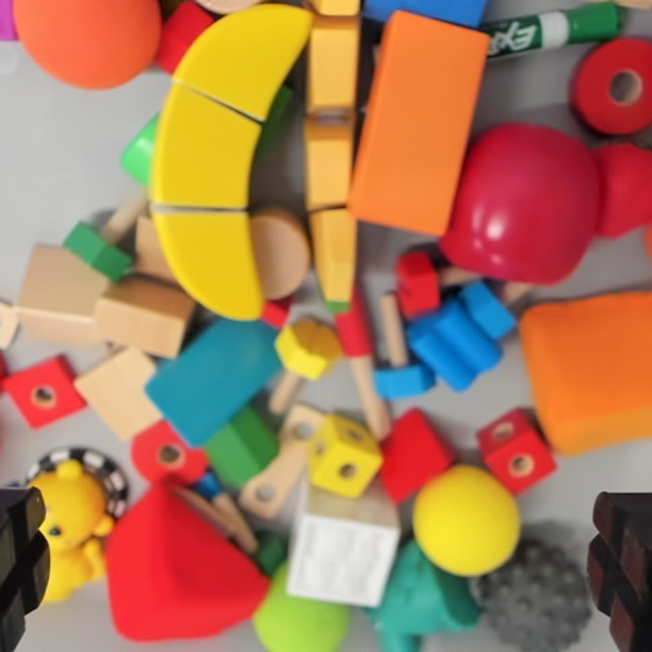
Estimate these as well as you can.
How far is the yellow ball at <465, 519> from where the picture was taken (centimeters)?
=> Looking through the camera, the yellow ball at <465, 519> is about 38.3 cm away.
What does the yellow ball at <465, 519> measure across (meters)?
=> The yellow ball at <465, 519> is approximately 0.062 m in width.
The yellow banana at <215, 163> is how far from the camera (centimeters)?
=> The z-distance from the camera to the yellow banana at <215, 163> is 30.2 cm.
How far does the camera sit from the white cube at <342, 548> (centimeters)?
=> From the viewpoint of this photo, the white cube at <342, 548> is 39.2 cm away.
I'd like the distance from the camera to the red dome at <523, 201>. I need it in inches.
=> The red dome at <523, 201> sits 12.2 in from the camera.
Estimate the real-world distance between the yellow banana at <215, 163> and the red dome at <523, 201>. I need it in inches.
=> The distance of the yellow banana at <215, 163> from the red dome at <523, 201> is about 5.4 in.
